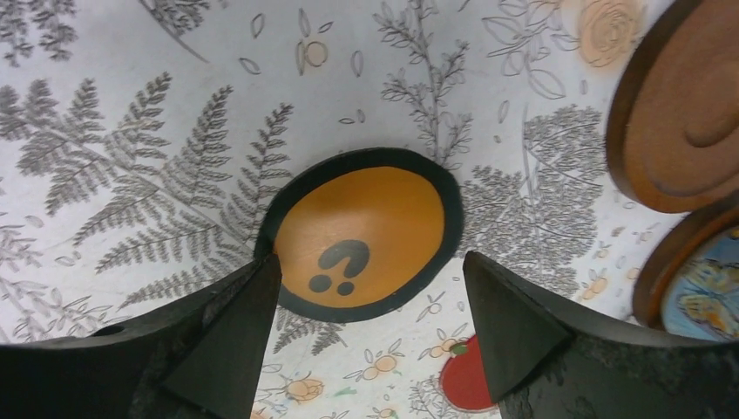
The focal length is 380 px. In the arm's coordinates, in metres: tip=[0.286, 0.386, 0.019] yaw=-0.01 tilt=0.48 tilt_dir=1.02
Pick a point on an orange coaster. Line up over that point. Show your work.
Orange coaster: pixel (360, 230)
Where the gripper would land: (363, 243)
Offset right in the picture ≈ -0.001 m
Offset up in the picture ≈ 0.006 m
Picture right, in the arm's axes = (cos(yaw), sin(yaw)) = (cos(-0.01), sin(-0.01)) = (1.000, -0.010)
Picture up, in the arm's axes = (-sin(yaw), cos(yaw)) = (0.010, 1.000)
Move = offset right × picture right + offset up × picture up = -0.001 × (1.000, -0.010) + 0.006 × (0.010, 1.000) = (-0.001, 0.006) m
New position = tip + move = (0.286, 0.386) + (-0.001, 0.006) = (0.285, 0.392) m
Length of the move = √((-0.001)² + 0.006²) = 0.006 m
Already lined up (within 0.02 m)? 0.006 < 0.02, so yes
